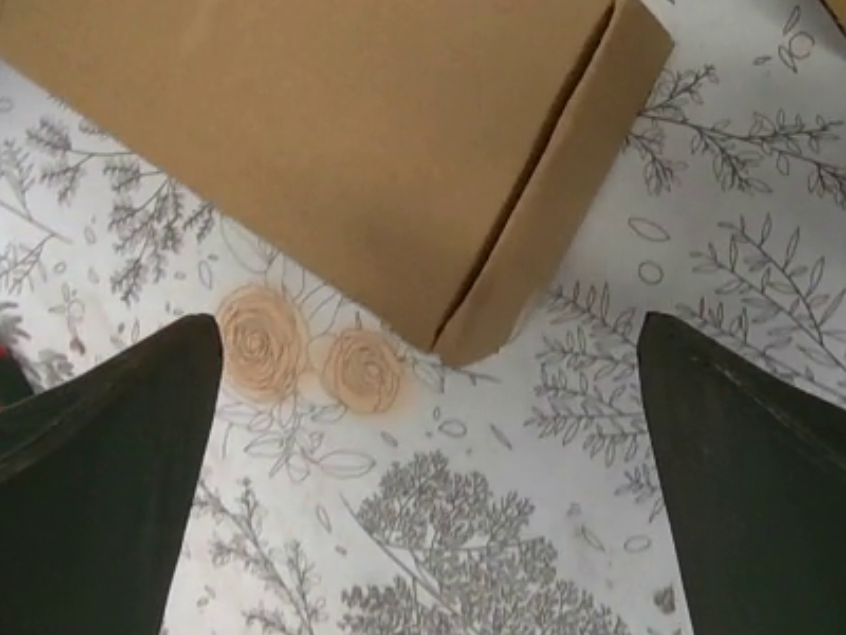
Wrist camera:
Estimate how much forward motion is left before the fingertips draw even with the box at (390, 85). roughly 6.7 cm
